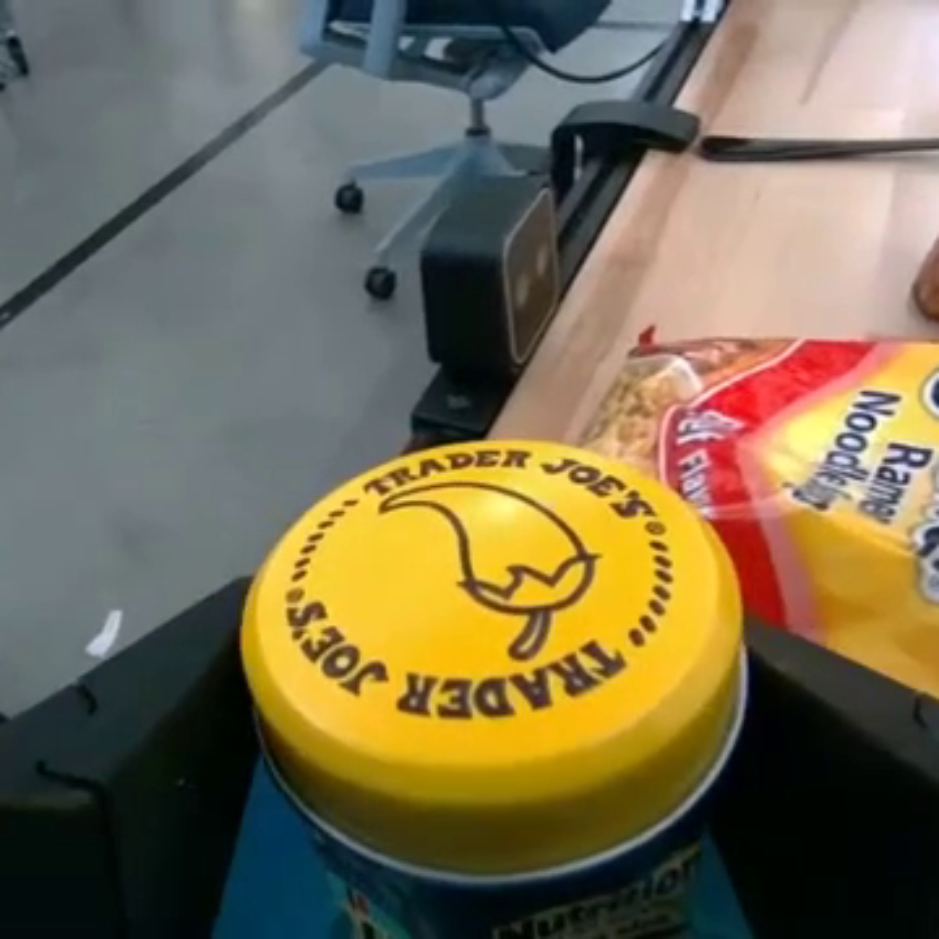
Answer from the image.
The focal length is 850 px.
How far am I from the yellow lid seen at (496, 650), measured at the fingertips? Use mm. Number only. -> 38
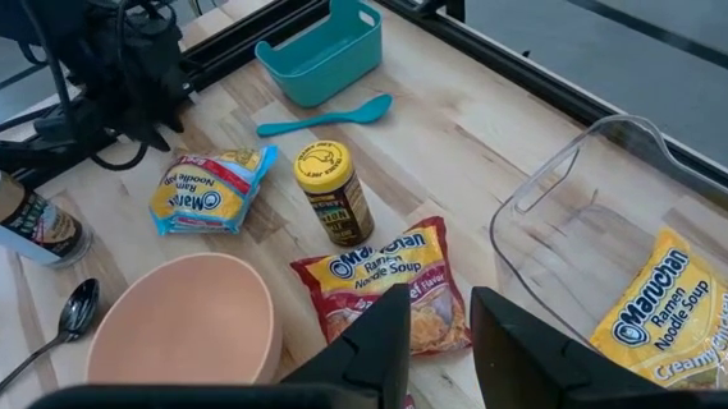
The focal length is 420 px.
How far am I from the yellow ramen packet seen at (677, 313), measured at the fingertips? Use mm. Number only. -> 261
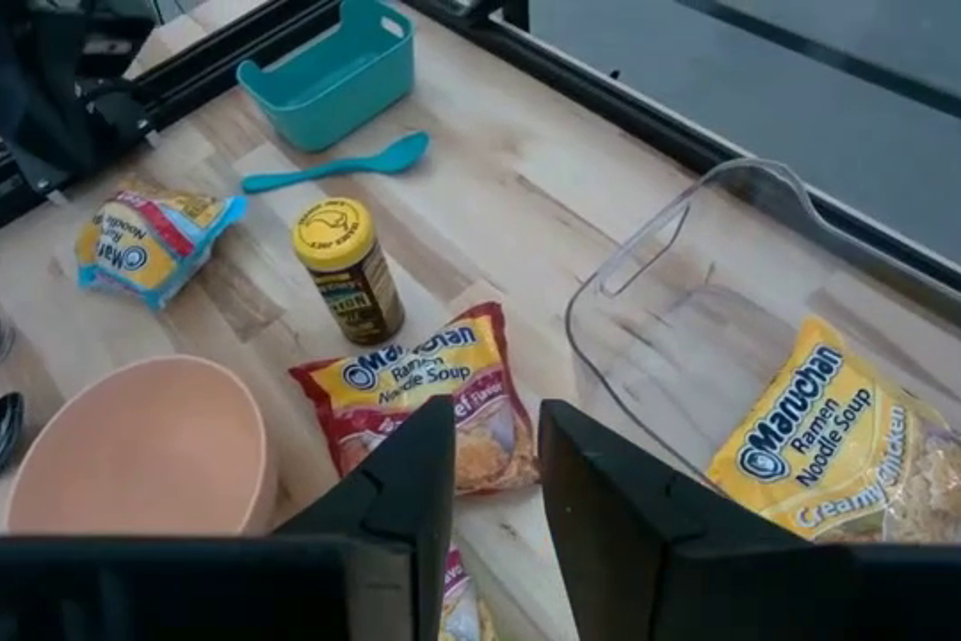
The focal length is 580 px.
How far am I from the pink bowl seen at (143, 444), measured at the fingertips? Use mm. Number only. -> 342
